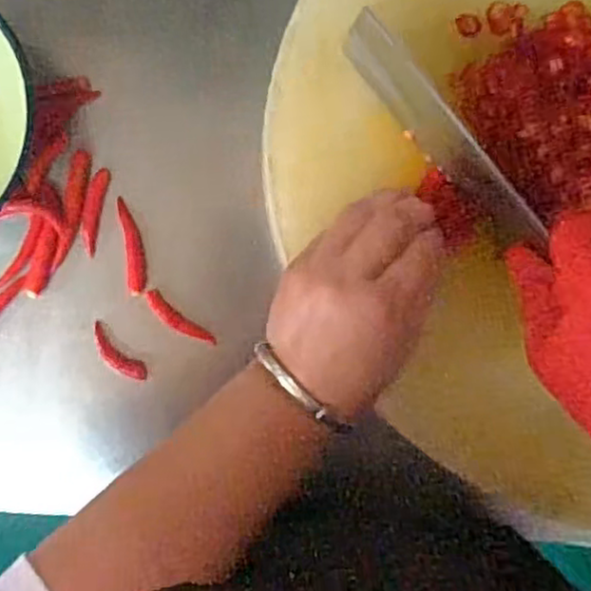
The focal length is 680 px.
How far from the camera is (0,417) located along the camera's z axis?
1.524 ft

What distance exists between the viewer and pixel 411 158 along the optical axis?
391 mm

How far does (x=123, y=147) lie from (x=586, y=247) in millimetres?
288

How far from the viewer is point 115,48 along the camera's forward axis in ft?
1.453

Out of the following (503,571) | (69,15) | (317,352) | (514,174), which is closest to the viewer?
(503,571)

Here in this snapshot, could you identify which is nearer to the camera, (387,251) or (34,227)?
(387,251)

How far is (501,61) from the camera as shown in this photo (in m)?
0.392

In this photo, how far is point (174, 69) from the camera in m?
0.451

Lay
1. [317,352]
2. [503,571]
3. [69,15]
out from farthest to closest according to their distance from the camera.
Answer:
[69,15] > [317,352] > [503,571]

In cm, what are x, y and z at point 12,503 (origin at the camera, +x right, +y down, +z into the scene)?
(-19.4, 13.9, 47.0)

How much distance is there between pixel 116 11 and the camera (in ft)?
1.451

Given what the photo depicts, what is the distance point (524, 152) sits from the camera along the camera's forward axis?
1.269ft

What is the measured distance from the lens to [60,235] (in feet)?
1.456

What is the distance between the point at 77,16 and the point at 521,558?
39.9 centimetres

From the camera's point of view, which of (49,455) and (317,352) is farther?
(49,455)

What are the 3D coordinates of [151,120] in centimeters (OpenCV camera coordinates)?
(-10.0, -12.2, 45.3)

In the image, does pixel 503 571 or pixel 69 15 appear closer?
pixel 503 571

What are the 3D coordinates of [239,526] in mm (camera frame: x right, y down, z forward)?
(-28, 103, 334)

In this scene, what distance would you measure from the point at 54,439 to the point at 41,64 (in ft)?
0.847

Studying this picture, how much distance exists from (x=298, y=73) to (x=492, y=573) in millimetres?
258

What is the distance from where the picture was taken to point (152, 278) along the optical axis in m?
0.462

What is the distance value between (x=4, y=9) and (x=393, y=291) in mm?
326

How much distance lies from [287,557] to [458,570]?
0.070 metres
